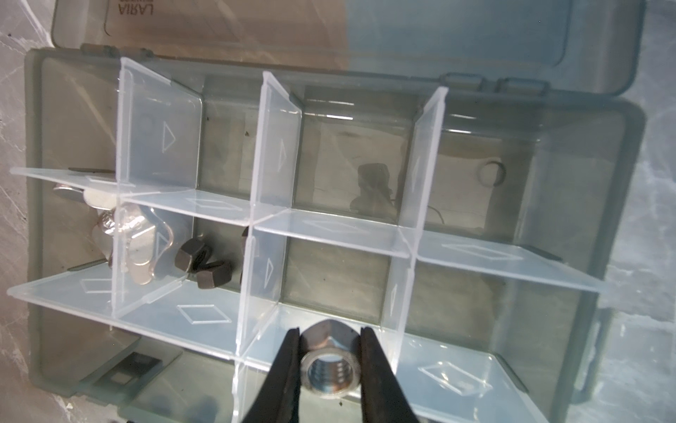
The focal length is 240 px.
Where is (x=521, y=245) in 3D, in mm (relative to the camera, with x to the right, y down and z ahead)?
(112, 22, 138)

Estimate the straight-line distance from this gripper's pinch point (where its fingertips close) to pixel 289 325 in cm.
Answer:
6.1

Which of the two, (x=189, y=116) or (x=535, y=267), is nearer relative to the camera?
(x=535, y=267)

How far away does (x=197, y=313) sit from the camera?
5.63 inches

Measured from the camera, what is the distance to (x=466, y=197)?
14.3 cm

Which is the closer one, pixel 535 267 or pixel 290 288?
pixel 535 267

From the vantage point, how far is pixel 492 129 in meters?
0.14

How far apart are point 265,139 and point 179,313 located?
0.366ft

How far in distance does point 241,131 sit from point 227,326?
116mm

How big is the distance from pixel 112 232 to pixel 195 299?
8.1cm

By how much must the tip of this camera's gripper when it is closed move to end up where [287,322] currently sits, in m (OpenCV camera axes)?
(-0.026, 0.019, 0.055)

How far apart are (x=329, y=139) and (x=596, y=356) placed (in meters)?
0.16

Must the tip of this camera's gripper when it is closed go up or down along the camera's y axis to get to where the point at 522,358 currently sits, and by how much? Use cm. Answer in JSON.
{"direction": "down", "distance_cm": 2.6}

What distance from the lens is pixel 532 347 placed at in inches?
4.74

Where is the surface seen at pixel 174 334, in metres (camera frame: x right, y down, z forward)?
(-0.081, 0.063, 0.123)

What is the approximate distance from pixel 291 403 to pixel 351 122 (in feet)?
0.44

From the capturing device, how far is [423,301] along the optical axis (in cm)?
15.4

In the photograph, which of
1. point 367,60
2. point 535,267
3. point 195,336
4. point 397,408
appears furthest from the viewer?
point 367,60

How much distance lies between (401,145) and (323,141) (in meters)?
0.05

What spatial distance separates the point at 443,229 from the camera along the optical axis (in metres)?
0.15

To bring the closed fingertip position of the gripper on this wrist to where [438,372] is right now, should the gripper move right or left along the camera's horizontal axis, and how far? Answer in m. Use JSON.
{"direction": "right", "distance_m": 0.058}

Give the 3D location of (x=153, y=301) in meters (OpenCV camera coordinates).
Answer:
(-0.109, 0.056, 0.146)

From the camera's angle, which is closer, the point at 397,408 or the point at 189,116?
the point at 397,408

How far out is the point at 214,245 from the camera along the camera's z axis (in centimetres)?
17.5

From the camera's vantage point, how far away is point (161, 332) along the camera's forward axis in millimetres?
123

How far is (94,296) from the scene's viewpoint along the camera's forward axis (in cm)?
14.2

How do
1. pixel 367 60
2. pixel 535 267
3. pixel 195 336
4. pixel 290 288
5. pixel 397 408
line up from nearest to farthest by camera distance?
pixel 397 408 < pixel 535 267 < pixel 195 336 < pixel 367 60 < pixel 290 288
